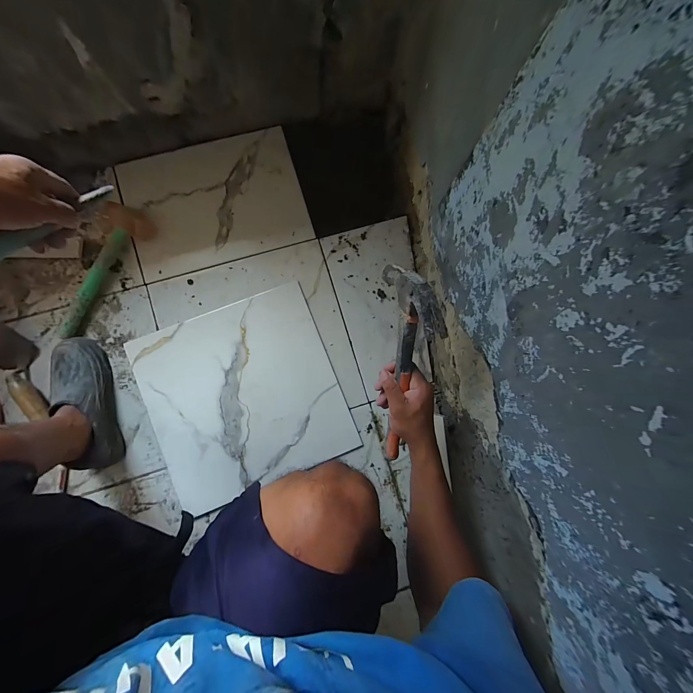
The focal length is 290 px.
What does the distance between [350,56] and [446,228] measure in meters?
0.443

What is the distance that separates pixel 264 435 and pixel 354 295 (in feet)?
1.234

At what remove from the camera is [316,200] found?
2.336 feet

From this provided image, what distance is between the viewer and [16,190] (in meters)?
0.248

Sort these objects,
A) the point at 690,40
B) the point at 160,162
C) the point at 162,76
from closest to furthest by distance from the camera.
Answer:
the point at 690,40 < the point at 162,76 < the point at 160,162

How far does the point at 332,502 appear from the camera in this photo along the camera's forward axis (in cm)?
27.0

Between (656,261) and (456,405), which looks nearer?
(656,261)

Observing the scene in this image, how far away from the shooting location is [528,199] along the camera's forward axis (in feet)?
0.949

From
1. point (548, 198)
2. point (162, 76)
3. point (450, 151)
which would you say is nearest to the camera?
point (548, 198)

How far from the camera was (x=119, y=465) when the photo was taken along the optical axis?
642 millimetres

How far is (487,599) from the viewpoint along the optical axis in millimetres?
332

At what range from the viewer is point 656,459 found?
0.633 feet

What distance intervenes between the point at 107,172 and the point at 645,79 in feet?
3.029

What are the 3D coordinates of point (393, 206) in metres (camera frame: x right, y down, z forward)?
(0.116, -0.346, 0.729)

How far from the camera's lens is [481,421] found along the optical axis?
0.445 m

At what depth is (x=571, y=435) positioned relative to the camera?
26.4 centimetres

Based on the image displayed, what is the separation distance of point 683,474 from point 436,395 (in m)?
0.506

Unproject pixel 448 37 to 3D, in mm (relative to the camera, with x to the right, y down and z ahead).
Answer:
(143, -432, 412)

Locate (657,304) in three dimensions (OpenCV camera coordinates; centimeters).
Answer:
(19.8, -2.6, 18.8)

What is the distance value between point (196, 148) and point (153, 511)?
2.701 feet

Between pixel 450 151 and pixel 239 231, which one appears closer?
pixel 450 151

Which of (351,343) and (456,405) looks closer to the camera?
(456,405)

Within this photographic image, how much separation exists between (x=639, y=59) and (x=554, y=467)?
0.315 metres
